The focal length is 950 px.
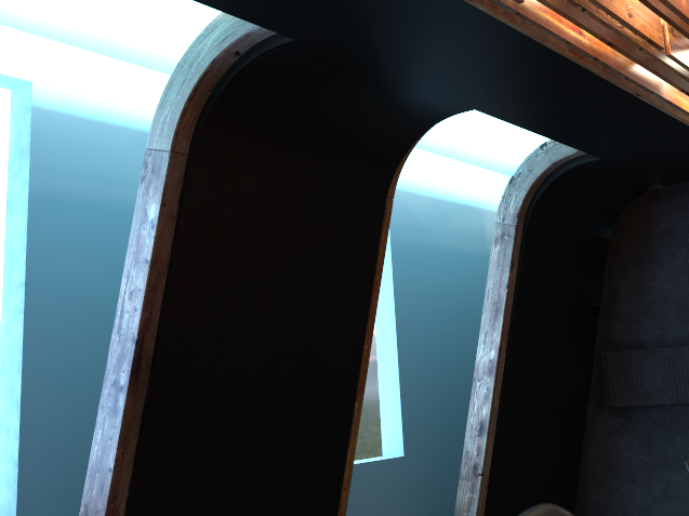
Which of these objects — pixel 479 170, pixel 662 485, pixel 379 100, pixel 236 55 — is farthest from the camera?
pixel 479 170

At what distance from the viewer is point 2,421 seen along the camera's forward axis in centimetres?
503

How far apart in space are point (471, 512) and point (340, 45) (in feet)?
13.2

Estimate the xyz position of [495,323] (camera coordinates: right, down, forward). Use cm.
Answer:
(110, 47, 695)

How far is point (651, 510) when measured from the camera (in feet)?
25.7

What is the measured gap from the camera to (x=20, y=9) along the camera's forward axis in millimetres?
4863

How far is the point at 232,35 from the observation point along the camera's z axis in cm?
413

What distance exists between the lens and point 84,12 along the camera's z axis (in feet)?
16.2

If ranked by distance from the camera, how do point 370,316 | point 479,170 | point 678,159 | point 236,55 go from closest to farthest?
point 236,55 < point 370,316 < point 678,159 < point 479,170

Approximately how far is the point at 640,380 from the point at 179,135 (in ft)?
16.6

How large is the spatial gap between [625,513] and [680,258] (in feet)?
6.95

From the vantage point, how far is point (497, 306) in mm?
6955

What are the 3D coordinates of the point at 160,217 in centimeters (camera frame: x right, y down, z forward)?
(-83, -19, 433)

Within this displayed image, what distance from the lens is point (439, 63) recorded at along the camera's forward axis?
14.6 feet

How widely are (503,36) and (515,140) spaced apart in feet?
13.3

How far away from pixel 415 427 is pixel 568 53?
4.23 meters

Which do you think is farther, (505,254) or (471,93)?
(505,254)

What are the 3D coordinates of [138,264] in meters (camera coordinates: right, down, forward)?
(-0.93, 0.02, 4.38)

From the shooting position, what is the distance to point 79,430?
5.21 meters

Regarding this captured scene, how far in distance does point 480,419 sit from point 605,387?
1.68 metres

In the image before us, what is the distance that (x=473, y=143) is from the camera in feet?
26.6

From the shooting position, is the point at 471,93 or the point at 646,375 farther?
the point at 646,375

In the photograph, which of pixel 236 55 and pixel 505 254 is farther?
pixel 505 254
